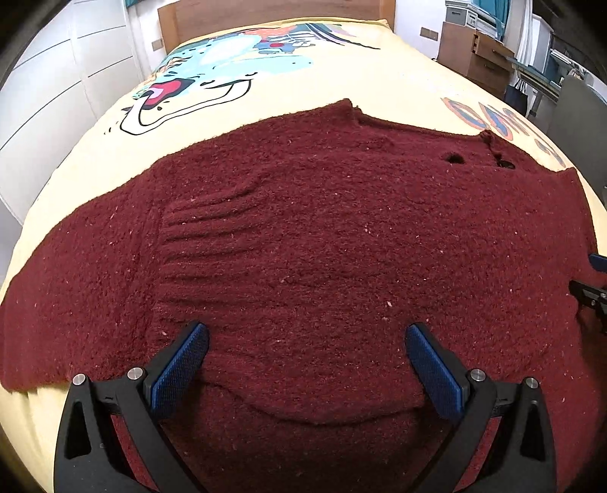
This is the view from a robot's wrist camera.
- pixel column 270, row 324 camera range: 10.8 cm.
- pixel column 364, row 191 depth estimate: 13.9 cm.
- pixel column 474, row 374/pixel column 446, row 344 farther from lens: Pixel column 446, row 344.
- depth of pixel column 462, row 409: 5.1 cm.
- pixel column 252, row 224 distance to camera: 13.2 cm.
- distance camera to pixel column 299, row 289: 11.4 cm.
- Distance (pixel column 446, row 344, pixel column 252, row 224): 12.5 cm.
